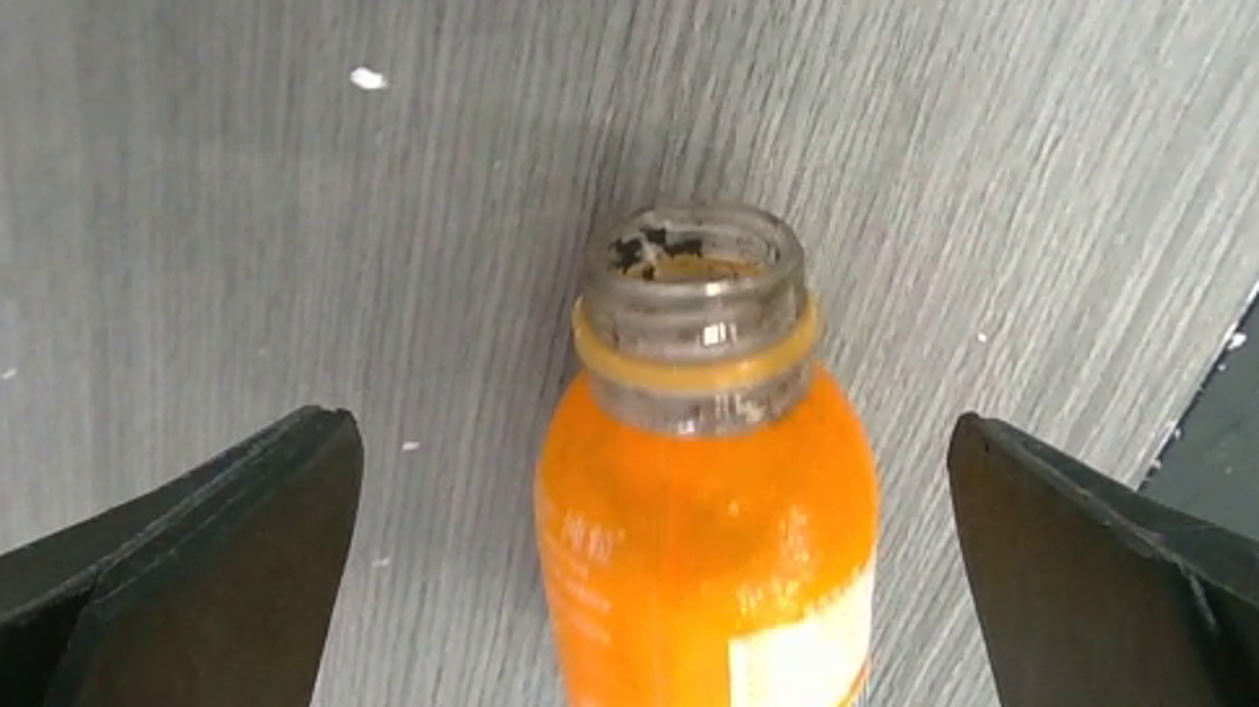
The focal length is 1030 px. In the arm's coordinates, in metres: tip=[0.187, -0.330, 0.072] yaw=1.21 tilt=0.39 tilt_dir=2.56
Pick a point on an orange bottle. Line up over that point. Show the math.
Orange bottle: pixel (714, 612)
Going straight down, the gripper lands at: (650, 406)
Error right in the picture ≈ 0.008 m
Error up in the picture ≈ -0.027 m
Picture right, in the arm's axes = (cos(yaw), sin(yaw)) = (cos(1.21), sin(1.21)) = (0.353, 0.936)
Picture up, in the arm's axes = (-sin(yaw), cos(yaw)) = (-0.936, 0.353)
Move = error right × picture right + error up × picture up = 0.008 × (0.353, 0.936) + (-0.027) × (-0.936, 0.353) = (0.028, -0.002) m
Target = tip + move = (0.187, -0.330) + (0.028, -0.002) = (0.215, -0.332) m
Distance to move = √(0.028² + (-0.002)²) = 0.028 m
Lined up before the move (within 0.02 m)? 0.028 ≥ 0.02, so no
